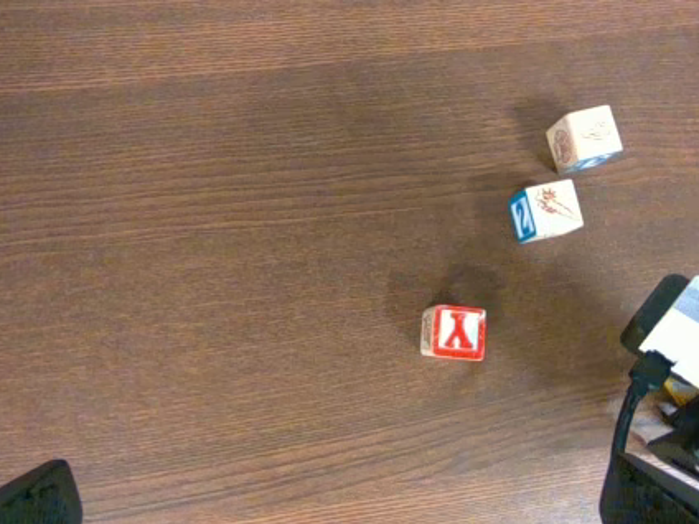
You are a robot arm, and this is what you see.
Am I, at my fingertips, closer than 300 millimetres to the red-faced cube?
yep
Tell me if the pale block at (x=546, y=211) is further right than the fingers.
yep
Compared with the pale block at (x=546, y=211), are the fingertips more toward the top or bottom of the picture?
bottom
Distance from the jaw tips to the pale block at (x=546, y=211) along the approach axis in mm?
~243 millimetres
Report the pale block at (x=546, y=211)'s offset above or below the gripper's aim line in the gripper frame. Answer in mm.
down: 23 millimetres
